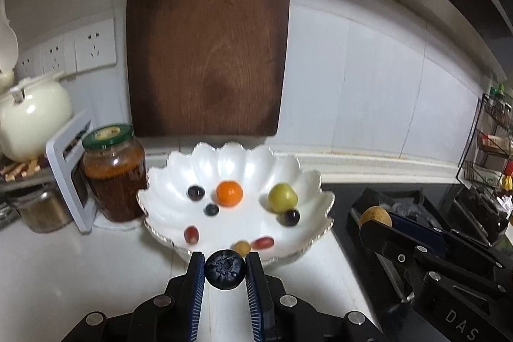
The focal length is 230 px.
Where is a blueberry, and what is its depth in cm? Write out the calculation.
Position in the image: (224, 266)
Opposite edges: (210, 284), (239, 255)
Apparent size = sqrt((239 - 210)^2 + (284 - 255)^2) = 41 px
Physical size: about 2.2 cm
Distance = focal length * physical size / apparent size = 230 * 2.2 / 41 = 12.3 cm
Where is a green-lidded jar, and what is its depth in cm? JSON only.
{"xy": [113, 160], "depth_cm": 28.6}
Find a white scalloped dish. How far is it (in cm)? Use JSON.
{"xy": [168, 208], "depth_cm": 35.0}
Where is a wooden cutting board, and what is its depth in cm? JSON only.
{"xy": [207, 15], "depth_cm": 26.8}
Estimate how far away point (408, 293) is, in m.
0.218
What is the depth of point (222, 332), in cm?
22.1
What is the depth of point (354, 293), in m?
0.251
